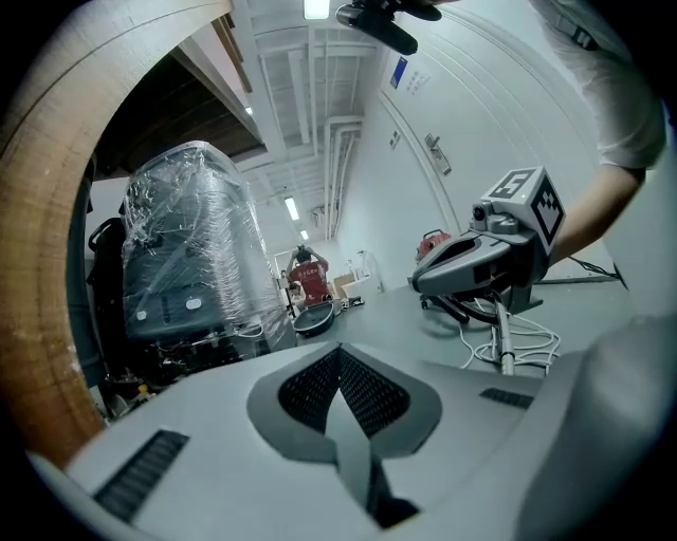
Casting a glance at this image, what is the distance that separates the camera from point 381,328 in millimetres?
903

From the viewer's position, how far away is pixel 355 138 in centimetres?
202.3

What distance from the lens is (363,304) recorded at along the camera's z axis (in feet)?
5.645

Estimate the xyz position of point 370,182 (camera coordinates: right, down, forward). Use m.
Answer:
(0.479, -1.271, 2.188)

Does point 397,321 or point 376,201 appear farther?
point 376,201

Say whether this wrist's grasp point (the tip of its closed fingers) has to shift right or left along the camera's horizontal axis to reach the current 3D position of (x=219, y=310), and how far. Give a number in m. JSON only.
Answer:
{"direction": "left", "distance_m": 0.378}

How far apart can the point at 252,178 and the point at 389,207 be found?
2.358 m

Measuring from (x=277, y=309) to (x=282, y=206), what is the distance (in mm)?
3655

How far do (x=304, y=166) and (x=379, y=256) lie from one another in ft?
7.538

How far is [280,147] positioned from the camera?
75.90 inches

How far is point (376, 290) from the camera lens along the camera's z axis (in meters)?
3.009

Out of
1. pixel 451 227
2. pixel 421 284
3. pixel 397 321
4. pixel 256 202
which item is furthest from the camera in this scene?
pixel 256 202

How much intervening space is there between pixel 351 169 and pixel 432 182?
81.22 inches

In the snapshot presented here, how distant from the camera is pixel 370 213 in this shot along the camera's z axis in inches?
101.59

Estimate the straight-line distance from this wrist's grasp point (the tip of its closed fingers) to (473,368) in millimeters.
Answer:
499

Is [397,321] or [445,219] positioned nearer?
[397,321]

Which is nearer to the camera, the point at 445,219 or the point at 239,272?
the point at 239,272

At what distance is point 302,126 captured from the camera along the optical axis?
1.624 meters

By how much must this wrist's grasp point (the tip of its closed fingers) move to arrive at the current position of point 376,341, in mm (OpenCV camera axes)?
(179, 322, 634)

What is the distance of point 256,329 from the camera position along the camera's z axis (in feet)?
1.625

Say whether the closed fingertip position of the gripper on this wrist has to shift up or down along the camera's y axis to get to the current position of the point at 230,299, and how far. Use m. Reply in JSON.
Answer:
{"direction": "down", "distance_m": 0.049}

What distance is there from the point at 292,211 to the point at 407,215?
3.022 m

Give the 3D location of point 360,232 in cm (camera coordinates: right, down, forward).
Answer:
(47.7, -76.2, 346.5)

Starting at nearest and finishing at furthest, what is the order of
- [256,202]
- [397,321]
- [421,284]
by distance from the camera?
[421,284] < [397,321] < [256,202]

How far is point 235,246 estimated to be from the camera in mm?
518

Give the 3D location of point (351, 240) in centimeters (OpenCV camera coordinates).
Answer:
(36.7, -75.7, 441.6)

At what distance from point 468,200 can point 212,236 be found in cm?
137.2
